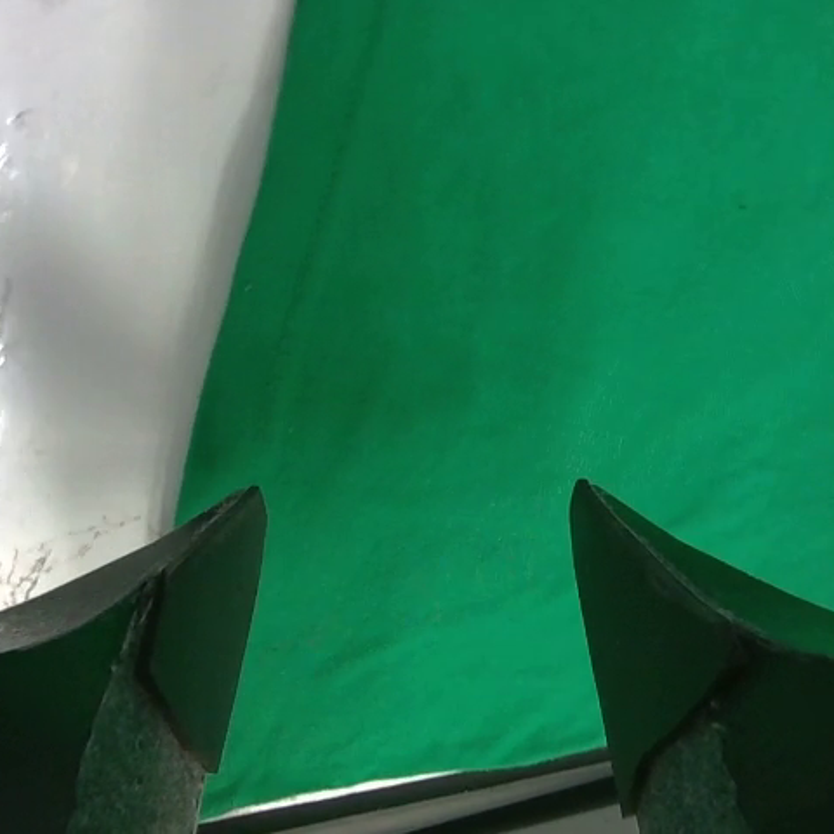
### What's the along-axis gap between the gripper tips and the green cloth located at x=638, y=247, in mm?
About 72 mm.

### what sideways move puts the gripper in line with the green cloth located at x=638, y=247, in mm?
Right: 61 mm.

